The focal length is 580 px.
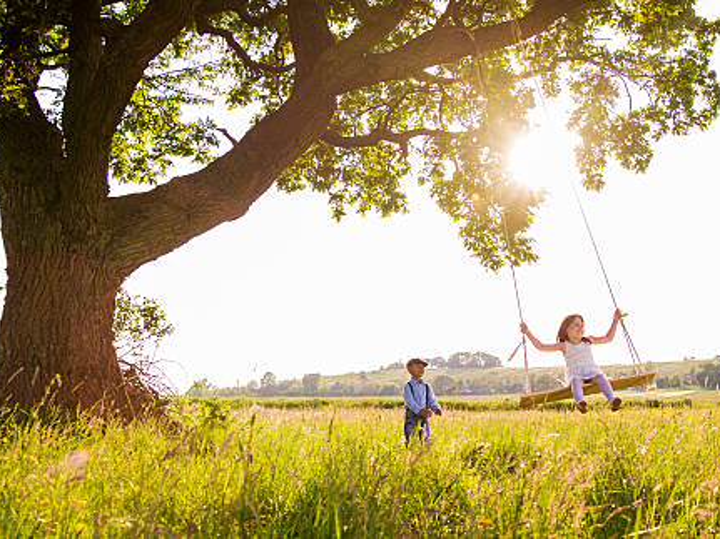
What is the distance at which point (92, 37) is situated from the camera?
345 inches

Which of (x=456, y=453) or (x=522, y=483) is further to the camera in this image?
(x=456, y=453)

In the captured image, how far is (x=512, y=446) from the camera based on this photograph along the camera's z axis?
22.3 ft

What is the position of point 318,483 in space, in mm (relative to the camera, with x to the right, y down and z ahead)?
(-250, 1290, 3490)

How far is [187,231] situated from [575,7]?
21.0 feet

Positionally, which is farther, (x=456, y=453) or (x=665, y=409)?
(x=665, y=409)

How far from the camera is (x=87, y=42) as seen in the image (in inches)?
342

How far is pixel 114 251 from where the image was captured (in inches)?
322

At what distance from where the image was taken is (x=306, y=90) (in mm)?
8877

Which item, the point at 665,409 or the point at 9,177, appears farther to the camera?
the point at 665,409

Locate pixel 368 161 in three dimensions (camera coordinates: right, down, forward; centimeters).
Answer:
(21, -267, 1419)

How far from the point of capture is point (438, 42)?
835 centimetres

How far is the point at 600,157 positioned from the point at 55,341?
35.3 feet

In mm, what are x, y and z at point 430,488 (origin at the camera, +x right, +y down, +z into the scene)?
(496, 1538, 4050)

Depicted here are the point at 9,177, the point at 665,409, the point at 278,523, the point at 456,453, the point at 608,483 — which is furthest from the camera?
the point at 665,409

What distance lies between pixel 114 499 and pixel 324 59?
6.95 m

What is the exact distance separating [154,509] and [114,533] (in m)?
0.40

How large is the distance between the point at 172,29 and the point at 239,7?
3027 millimetres

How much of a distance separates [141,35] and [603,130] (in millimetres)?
9154

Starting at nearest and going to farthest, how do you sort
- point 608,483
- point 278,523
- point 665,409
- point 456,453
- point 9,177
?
point 278,523, point 608,483, point 456,453, point 9,177, point 665,409

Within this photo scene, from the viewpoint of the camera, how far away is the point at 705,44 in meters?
11.0

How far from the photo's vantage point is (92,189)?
321 inches

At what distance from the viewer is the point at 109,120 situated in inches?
332
